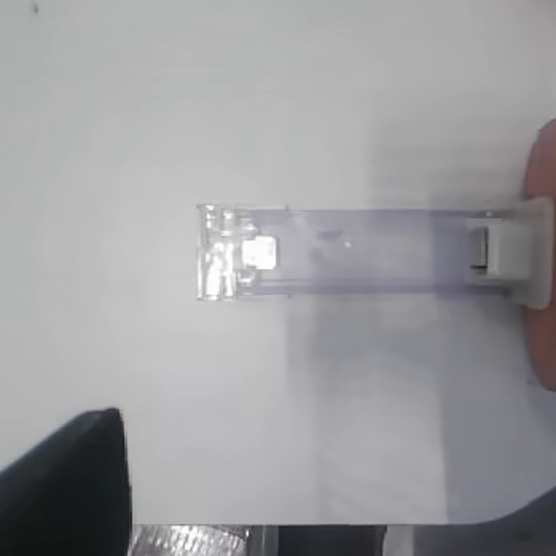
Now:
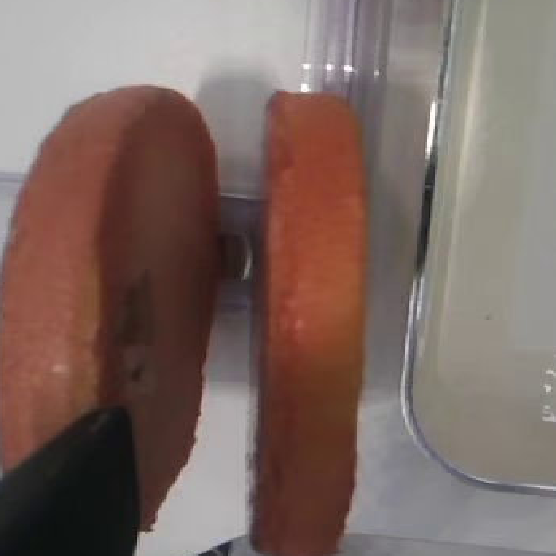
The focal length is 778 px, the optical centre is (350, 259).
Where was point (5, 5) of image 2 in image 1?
[406, 96]
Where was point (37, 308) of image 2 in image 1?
out of view
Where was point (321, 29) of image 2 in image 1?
out of view
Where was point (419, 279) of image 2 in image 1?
out of view
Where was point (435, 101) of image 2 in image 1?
out of view
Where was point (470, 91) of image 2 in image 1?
out of view
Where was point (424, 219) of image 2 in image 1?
out of view
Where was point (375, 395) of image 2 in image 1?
out of view
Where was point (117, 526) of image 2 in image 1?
on the gripper
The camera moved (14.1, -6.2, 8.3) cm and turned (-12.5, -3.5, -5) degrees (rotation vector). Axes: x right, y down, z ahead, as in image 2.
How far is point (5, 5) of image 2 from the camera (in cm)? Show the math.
Same point in image 1: (406, 96)
Lens distortion: small
Without the rotation = (406, 96) rotated by (12.5, 3.5, 5) degrees = (483, -86)
Disparity in x = 483 − 5 = 478 px
Pixels from centre = 483 − 350 = 133 px
Depth = (focal length × move right − pixels from centre × move ahead) ÷ disparity = (778 × 14.1 − 133 × 8.3) ÷ 478 = (10969.8 − 1103.9) ÷ 478 = 9865.9 ÷ 478 = 20.6 cm
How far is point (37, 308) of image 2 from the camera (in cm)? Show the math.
Same point in image 1: out of view, so can't triangulate
Estimated depth ≈ 12.4 cm
